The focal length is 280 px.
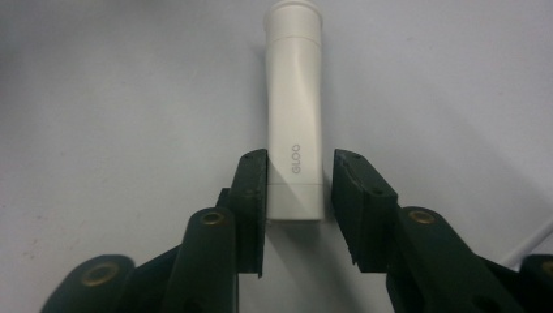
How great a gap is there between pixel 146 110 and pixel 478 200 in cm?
14.7

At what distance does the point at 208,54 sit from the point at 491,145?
0.135 m

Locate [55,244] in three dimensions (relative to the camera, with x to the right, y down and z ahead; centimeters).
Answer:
(-9.0, 3.6, 11.5)

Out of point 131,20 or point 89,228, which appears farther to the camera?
point 131,20

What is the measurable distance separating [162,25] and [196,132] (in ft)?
0.225

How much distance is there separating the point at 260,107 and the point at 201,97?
0.095ft

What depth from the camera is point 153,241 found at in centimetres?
11.3

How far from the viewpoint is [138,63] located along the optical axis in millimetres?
144

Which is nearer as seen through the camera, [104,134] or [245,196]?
[245,196]

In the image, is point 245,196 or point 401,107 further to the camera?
point 401,107

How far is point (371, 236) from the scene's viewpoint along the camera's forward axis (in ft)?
0.243

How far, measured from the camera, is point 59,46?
0.495 ft

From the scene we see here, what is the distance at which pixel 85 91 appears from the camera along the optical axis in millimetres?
140

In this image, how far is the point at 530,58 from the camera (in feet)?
0.426

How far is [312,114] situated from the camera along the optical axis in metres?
0.103

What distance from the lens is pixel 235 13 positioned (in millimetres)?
151

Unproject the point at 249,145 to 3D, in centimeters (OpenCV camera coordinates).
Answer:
(-1.1, -0.5, 12.4)

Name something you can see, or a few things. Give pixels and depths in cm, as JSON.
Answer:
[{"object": "tube", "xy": [294, 98], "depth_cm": 10.6}]
